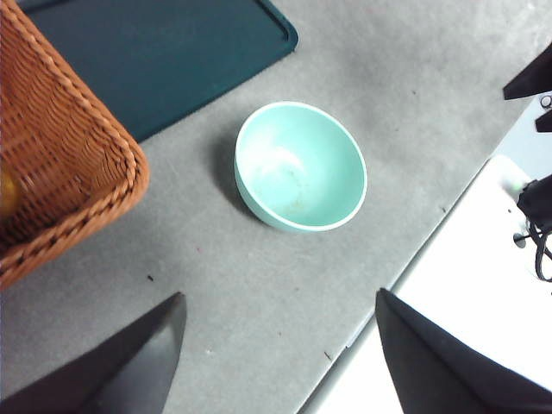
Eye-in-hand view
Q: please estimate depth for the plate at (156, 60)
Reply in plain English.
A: Along the camera's viewing axis, the plate at (156, 60) is 14.6 in out.
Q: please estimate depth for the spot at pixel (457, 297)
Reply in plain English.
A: Along the camera's viewing axis, the spot at pixel (457, 297) is 15.9 in out.
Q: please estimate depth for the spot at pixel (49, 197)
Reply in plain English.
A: Along the camera's viewing axis, the spot at pixel (49, 197) is 11.4 in out.
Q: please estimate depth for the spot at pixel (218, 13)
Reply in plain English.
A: Along the camera's viewing axis, the spot at pixel (218, 13) is 16.7 in out.
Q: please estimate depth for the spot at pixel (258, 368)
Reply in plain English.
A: Along the camera's viewing axis, the spot at pixel (258, 368) is 12.0 in out.
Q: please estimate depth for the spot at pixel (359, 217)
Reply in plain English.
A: Along the camera's viewing axis, the spot at pixel (359, 217) is 15.7 in out.
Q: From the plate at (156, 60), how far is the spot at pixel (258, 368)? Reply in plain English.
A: The spot at pixel (258, 368) lies at a distance from the plate at (156, 60) of about 11.4 in.
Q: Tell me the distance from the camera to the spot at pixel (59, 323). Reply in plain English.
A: By my estimate, the spot at pixel (59, 323) is 10.6 in from the camera.
